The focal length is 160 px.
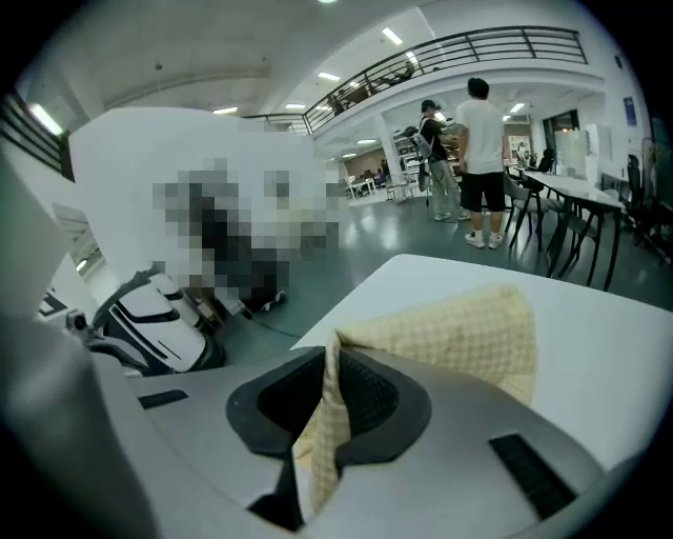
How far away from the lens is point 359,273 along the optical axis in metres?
1.850

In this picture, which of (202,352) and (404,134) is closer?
(202,352)

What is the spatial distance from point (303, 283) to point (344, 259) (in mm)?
670

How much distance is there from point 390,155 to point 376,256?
323.5 cm

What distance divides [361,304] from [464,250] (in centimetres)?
184.0

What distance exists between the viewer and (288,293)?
1.955 metres

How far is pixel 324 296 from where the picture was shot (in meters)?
1.692

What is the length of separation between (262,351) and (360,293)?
1.324 m

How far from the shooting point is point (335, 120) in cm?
375.4

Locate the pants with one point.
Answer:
[462, 335]

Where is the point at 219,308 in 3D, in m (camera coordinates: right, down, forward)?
(-1.474, 0.549, 1.763)

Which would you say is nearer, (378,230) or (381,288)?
(381,288)

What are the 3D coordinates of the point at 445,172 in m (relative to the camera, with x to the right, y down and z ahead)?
(1.609, -1.358, 1.814)

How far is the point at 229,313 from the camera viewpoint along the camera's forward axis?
1.910 metres

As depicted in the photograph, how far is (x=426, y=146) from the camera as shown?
1.747m

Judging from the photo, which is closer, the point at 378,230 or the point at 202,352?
the point at 202,352

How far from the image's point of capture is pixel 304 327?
4.488 feet

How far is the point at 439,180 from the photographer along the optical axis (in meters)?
1.976
